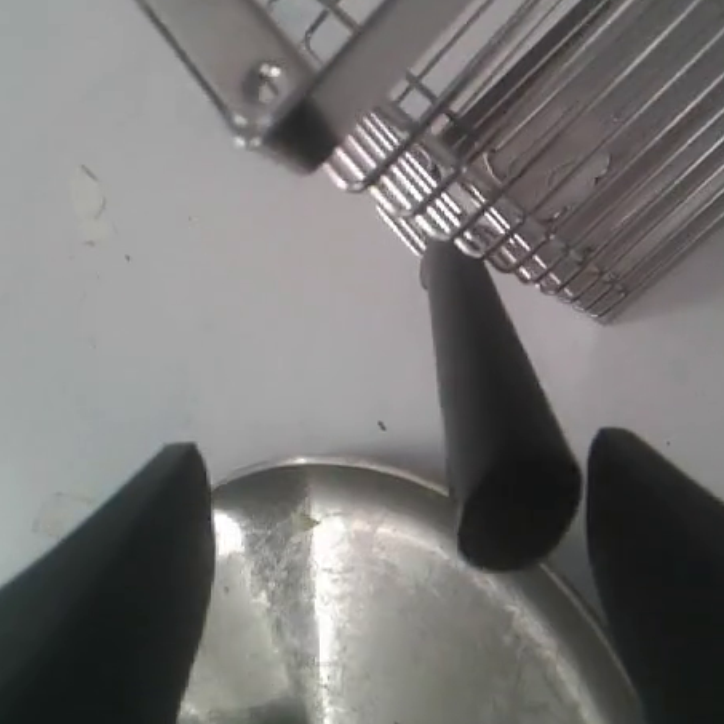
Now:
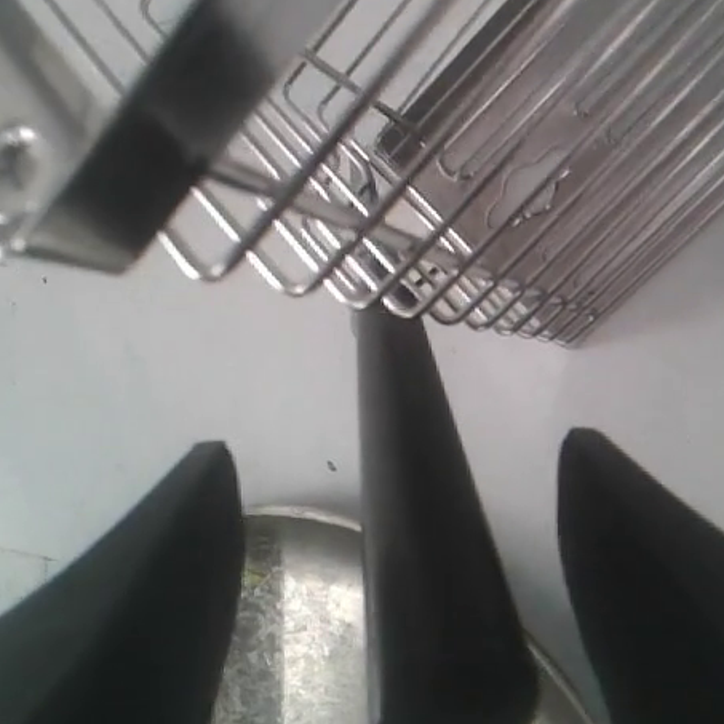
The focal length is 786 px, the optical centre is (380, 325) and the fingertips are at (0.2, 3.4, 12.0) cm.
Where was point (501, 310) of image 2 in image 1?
[546, 269]
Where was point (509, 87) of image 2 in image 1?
[550, 101]
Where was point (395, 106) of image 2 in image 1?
[456, 111]
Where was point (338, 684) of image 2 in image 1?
[381, 618]
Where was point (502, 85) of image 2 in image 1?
[545, 99]
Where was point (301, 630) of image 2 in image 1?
[348, 570]
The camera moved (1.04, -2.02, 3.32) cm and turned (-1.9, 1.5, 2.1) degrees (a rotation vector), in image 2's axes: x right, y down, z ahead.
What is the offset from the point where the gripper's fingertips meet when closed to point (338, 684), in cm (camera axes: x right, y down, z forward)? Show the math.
Match in image 1: (381, 618)
Lens distortion: small
Without the rotation = (381, 618) rotated by (1.9, -1.5, -2.1) degrees = (371, 589)
Disparity in y = 589 - 684 = -95 px
Pixels from centre = 589 - 325 = 264 px
Depth = (focal length * move down - pixels from centre * move ahead) / disparity = (786 * (-2.02) - 264 * 3.32) / (-95) = (-1587.72 - 876.48) / (-95) = -2464.2 / (-95) = 25.9 cm
Right of the camera = (x - centre x) * depth / focal length = (338 - 380) * 25.9 / 786 = -1.4 cm
Down from the camera = (y - centre y) * depth / focal length = (684 - 325) * 25.9 / 786 = 11.8 cm
Offset = (right, down, depth) - fingertips = (-1.4, 11.8, 25.9) - (0.2, 3.4, 12.0) = (-1.6, 8.4, 13.9) cm
Is that point where the fingertips would close? no
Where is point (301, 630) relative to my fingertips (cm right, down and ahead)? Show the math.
Match in image 1: (348, 570)
Lens distortion: small
Without the rotation = (348, 570) rotated by (1.9, -1.5, -2.1) degrees = (336, 543)
Disparity in y = 543 - 630 = -87 px
Pixels from centre = 543 - 325 = 218 px
Depth = (focal length * move down - pixels from centre * move ahead) / disparity = (786 * (-2.02) - 218 * 3.32) / (-87) = (-1587.72 - 723.76) / (-87) = -2311.48 / (-87) = 26.6 cm
Right of the camera = (x - centre x) * depth / focal length = (301 - 380) * 26.6 / 786 = -2.7 cm
Down from the camera = (y - centre y) * depth / focal length = (630 - 325) * 26.6 / 786 = 10.3 cm
Offset = (right, down, depth) - fingertips = (-2.7, 10.3, 26.6) - (0.2, 3.4, 12.0) = (-2.9, 6.9, 14.6) cm
Is that point where the fingertips would close? no
